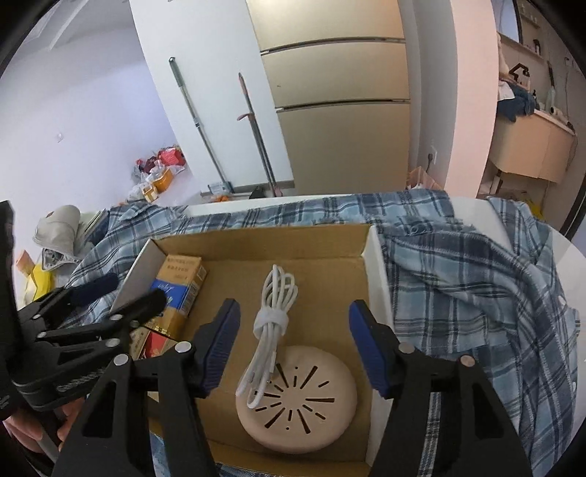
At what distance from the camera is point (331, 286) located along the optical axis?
194 mm

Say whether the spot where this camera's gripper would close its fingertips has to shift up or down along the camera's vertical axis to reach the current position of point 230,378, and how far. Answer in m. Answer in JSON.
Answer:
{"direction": "down", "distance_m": 0.070}

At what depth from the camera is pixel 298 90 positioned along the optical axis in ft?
2.277

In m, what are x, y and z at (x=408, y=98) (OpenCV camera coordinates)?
(0.438, -0.547, 0.629)

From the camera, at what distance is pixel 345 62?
581 mm

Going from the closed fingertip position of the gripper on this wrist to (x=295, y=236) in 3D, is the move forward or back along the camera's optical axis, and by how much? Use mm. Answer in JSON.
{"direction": "forward", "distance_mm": 72}

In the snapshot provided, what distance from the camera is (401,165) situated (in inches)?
33.52

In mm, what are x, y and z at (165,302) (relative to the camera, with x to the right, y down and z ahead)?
(-95, 43, 145)

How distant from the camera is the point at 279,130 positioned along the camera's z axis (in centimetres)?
131.7

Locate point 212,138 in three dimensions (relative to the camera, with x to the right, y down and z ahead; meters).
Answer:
(-0.567, -0.763, 1.410)

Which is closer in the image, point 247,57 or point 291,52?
point 291,52

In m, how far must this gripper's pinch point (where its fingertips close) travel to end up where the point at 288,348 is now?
0.043

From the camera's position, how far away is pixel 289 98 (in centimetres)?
72.4

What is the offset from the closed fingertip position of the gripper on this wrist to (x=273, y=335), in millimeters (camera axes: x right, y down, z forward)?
(-13, 24, 13)

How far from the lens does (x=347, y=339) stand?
16.0 cm

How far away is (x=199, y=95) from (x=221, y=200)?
82.6cm

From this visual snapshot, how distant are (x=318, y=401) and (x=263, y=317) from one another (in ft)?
0.229

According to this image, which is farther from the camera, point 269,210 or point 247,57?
point 247,57

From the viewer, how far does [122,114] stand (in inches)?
72.91

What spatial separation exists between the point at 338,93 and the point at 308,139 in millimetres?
232

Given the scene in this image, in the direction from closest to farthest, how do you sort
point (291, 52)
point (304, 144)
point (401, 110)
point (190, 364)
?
point (190, 364) → point (291, 52) → point (401, 110) → point (304, 144)

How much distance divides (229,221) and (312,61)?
707 millimetres

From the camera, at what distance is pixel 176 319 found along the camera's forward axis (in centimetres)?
18.0

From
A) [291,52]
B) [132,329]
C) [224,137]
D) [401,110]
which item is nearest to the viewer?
[132,329]

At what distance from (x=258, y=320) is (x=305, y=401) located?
0.215ft

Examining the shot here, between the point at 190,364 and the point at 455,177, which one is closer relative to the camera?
the point at 190,364

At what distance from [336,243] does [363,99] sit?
0.764 m
